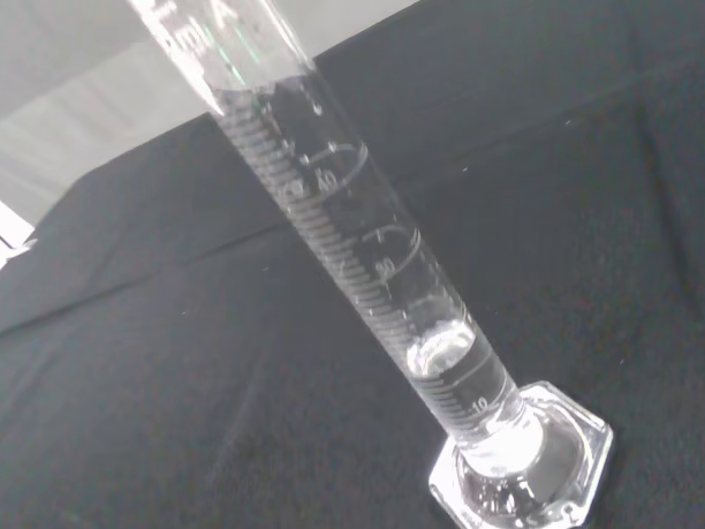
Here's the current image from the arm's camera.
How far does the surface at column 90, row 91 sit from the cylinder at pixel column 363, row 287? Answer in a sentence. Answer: The cylinder at pixel column 363, row 287 and the surface at column 90, row 91 sit about 190.6 centimetres from each other.
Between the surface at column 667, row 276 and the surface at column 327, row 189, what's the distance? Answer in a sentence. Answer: The distance separating the surface at column 667, row 276 and the surface at column 327, row 189 is roughly 16.2 centimetres.
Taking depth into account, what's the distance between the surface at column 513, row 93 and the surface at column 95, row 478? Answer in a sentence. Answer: Taking depth into account, the surface at column 513, row 93 and the surface at column 95, row 478 are 33.1 centimetres apart.
